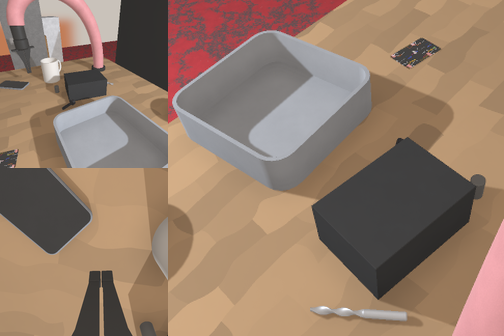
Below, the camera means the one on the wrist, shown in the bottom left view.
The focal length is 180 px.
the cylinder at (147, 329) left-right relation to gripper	right
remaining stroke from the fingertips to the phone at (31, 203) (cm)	6.4
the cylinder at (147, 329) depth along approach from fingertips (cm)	5.9
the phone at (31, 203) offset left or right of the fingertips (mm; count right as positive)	-72
